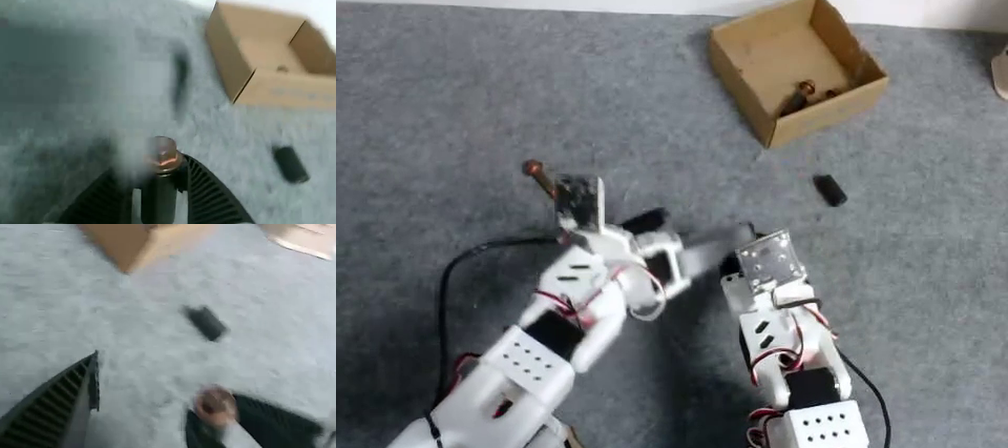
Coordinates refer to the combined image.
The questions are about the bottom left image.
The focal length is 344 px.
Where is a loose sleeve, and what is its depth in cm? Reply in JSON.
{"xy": [206, 322], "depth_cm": 31.5}
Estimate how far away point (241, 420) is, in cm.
17.5
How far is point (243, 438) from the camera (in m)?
0.272
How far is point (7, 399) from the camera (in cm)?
20.8
